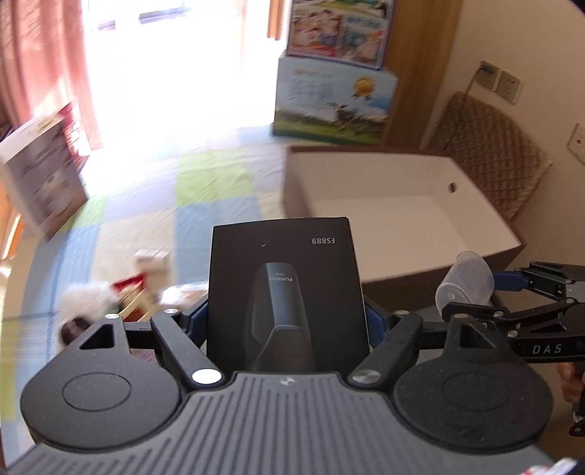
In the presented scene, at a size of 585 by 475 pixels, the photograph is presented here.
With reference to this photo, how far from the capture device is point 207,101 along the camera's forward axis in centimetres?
151.1

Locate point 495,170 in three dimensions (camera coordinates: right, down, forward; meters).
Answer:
(0.622, -0.185, 0.624)

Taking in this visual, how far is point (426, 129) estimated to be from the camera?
90.9cm

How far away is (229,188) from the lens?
1.614 feet

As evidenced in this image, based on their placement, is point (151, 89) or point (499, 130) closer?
point (499, 130)

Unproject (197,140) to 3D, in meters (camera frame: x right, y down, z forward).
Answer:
(-0.215, -0.222, 0.602)

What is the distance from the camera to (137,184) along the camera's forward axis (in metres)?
0.475

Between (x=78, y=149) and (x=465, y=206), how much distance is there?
2.688 feet

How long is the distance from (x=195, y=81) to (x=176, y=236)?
54.92 inches

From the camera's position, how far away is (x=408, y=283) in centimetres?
26.0

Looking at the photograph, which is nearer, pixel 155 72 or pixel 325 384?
pixel 325 384

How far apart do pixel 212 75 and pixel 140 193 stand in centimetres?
129.4

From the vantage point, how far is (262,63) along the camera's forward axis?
1408mm

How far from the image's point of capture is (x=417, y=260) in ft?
1.347

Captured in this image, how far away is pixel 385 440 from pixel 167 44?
171.3 centimetres

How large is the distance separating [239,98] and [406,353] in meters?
1.757

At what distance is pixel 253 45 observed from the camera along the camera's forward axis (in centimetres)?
131.1

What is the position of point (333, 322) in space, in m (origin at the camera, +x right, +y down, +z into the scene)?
(0.021, 0.040, 0.117)

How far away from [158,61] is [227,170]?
1246 millimetres

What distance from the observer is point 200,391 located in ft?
0.177

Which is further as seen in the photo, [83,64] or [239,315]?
[83,64]

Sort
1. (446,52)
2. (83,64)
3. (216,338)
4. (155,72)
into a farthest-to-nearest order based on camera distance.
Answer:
1. (155,72)
2. (83,64)
3. (446,52)
4. (216,338)

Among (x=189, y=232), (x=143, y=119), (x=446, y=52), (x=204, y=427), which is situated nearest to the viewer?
(x=204, y=427)
